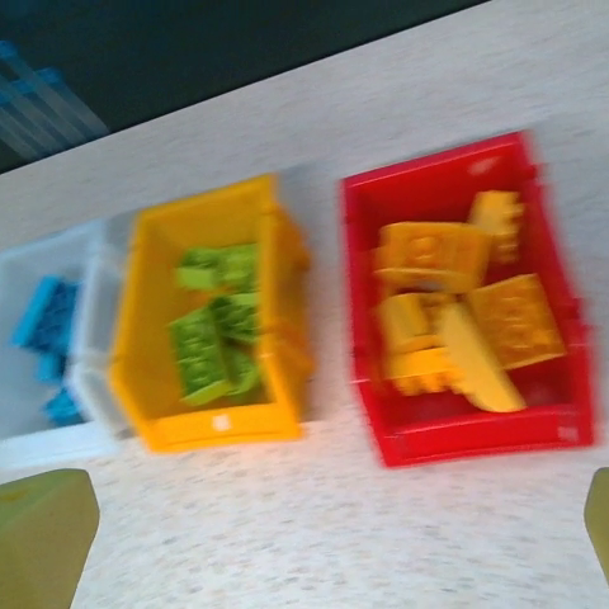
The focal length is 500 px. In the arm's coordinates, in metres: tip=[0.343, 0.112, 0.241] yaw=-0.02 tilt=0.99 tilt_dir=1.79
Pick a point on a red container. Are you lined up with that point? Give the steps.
Red container: pixel (426, 428)
Spot straight below the gripper: (476, 544)
Error right in the picture: about -0.014 m
Error up in the picture: about 0.057 m
Picture right, in the arm's axes = (cos(yaw), sin(yaw)) = (cos(-0.02), sin(-0.02)) = (1.000, -0.020)
Picture up, in the arm's axes = (-sin(yaw), cos(yaw)) = (0.020, 1.000)
Move = error right * picture right + error up * picture up = -0.014 * (1.000, -0.020) + 0.057 * (0.020, 1.000) = (-0.013, 0.057) m
Goal = tip + move = (0.343, 0.112) + (-0.013, 0.057) = (0.330, 0.169) m
Distance to move = sqrt((-0.013)^2 + 0.057^2) = 0.058 m
Lined up (within 0.02 m)? 0.058 >= 0.02, so no
